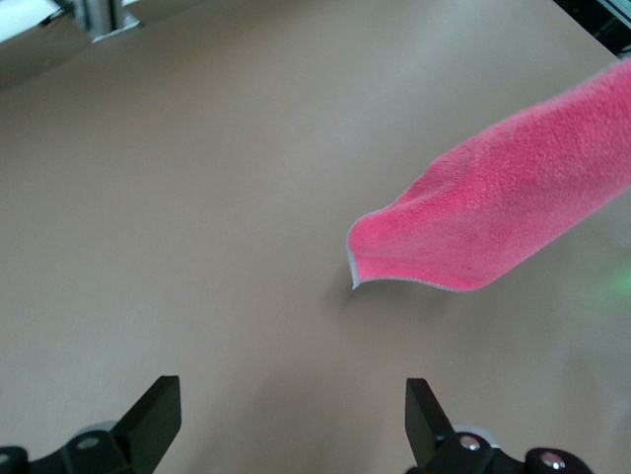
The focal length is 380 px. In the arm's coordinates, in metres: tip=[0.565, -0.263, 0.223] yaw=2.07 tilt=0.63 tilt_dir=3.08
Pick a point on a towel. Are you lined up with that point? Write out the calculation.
Towel: at (512, 202)
Where the gripper would land, going straight down: (222, 405)
Error right in the picture ~ 0.152 m
Error up in the picture ~ 0.119 m
Picture right, in the arm's axes = (cos(yaw), sin(yaw)) = (cos(2.07), sin(2.07)) = (-0.479, 0.878)
Picture up, in the arm's axes = (-sin(yaw), cos(yaw)) = (-0.878, -0.479)
Move = error right * picture right + error up * picture up = 0.152 * (-0.479, 0.878) + 0.119 * (-0.878, -0.479) = (-0.177, 0.076) m
Goal = tip + move = (0.565, -0.263) + (-0.177, 0.076) = (0.388, -0.187) m
Length of the move = sqrt((-0.177)**2 + 0.076**2) = 0.193 m
Lined up (within 0.02 m)? 0.193 >= 0.02, so no
